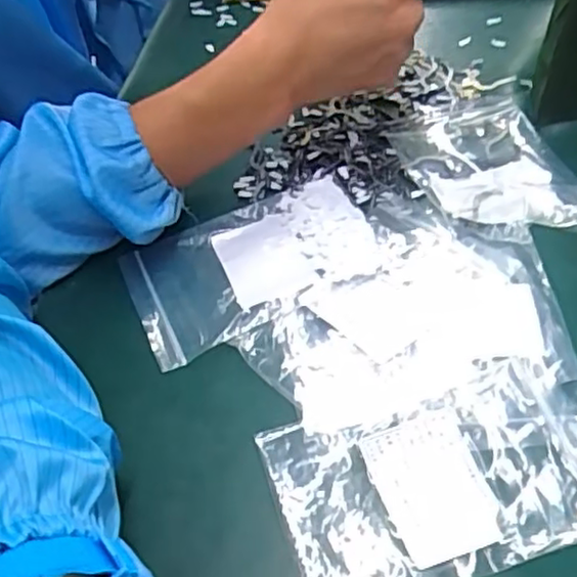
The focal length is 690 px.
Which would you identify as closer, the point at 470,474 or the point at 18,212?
the point at 470,474

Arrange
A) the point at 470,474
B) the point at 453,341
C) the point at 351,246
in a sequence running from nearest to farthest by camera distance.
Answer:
1. the point at 470,474
2. the point at 453,341
3. the point at 351,246

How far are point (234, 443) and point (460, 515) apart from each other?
11.7 centimetres

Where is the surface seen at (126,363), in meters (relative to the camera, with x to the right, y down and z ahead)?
(-0.093, 0.043, 0.391)

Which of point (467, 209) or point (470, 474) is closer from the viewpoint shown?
point (470, 474)

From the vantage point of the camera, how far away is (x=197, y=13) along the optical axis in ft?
2.036

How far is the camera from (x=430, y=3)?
23.80 inches

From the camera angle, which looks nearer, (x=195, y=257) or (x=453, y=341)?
(x=453, y=341)

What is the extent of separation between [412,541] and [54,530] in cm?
16.2

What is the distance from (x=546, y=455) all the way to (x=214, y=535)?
16.4cm

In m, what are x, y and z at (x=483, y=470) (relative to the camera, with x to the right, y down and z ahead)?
(0.095, 0.089, 0.335)

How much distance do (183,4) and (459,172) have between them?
1.040 feet

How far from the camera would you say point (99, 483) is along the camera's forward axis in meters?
0.272

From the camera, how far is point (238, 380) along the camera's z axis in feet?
1.239

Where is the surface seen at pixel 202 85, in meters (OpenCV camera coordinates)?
(-0.050, -0.117, 0.409)

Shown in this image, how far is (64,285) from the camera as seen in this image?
1.423 ft

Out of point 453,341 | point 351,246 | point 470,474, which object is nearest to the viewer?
point 470,474

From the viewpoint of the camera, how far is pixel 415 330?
1.238 ft

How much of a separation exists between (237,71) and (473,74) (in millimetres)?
202

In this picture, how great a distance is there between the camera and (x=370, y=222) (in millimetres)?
436

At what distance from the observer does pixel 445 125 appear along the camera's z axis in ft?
1.571

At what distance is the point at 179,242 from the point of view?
445mm

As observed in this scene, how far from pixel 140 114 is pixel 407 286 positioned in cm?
18.7
